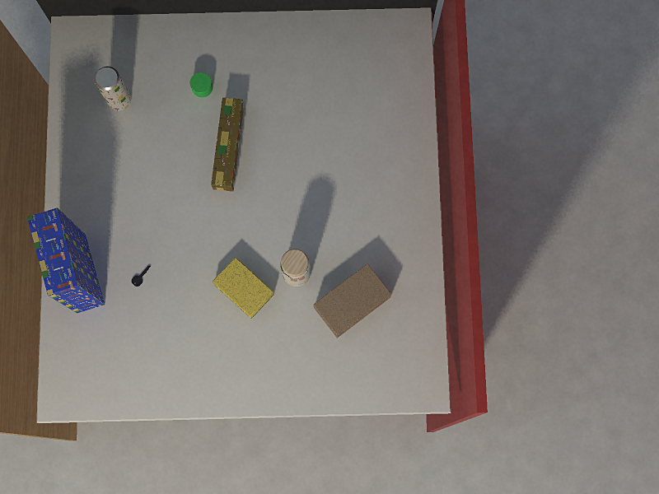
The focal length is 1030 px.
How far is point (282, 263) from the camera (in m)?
2.07
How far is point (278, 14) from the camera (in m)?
2.32
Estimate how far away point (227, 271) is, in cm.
215.9
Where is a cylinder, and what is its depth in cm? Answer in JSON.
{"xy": [201, 85], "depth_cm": 225.0}
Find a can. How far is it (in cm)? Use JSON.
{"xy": [112, 88], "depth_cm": 214.4}
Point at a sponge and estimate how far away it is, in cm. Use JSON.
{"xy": [243, 287], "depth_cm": 215.1}
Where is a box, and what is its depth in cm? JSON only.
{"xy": [65, 261], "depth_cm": 196.3}
